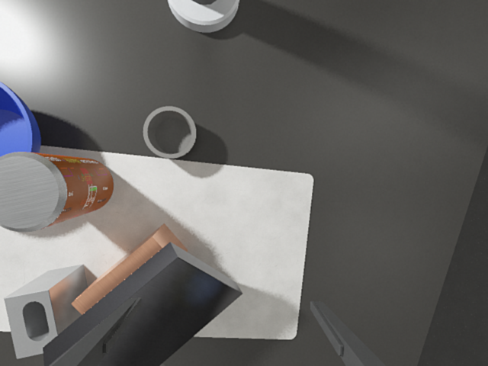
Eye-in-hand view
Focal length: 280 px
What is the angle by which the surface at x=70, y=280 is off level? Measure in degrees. 90°
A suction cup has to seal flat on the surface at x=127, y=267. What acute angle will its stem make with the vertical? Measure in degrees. 0°
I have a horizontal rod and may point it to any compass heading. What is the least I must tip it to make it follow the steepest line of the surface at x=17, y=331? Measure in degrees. 0°
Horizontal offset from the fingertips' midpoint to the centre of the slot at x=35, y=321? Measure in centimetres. 19.5 centimetres
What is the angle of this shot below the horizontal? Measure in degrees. 83°
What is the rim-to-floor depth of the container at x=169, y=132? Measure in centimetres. 3.1 centimetres
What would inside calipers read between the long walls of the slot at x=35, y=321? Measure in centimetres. 2.1 centimetres
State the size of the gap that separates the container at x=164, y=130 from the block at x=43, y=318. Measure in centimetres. 16.6 centimetres
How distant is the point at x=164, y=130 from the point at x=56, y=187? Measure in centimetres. 15.2 centimetres
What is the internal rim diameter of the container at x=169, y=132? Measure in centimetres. 5.0 centimetres
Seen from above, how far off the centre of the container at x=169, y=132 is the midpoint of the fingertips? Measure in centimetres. 12.5 centimetres
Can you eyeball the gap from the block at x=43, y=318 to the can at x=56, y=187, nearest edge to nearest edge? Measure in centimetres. 6.6 centimetres
